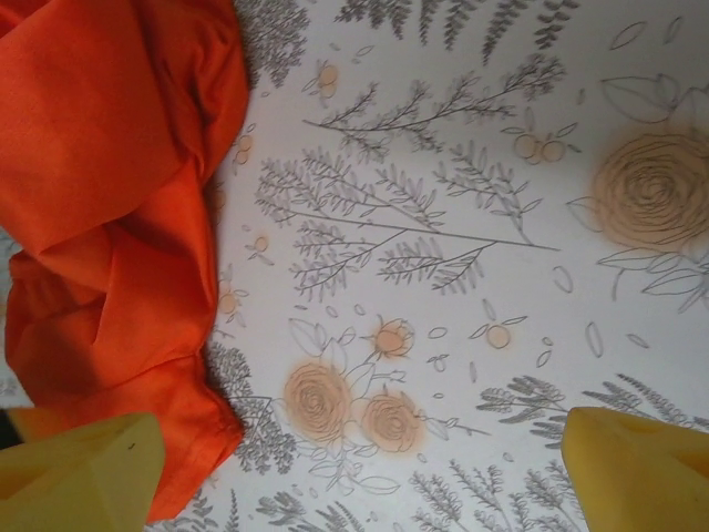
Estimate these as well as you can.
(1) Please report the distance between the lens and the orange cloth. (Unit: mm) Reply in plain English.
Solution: 187 mm or so.
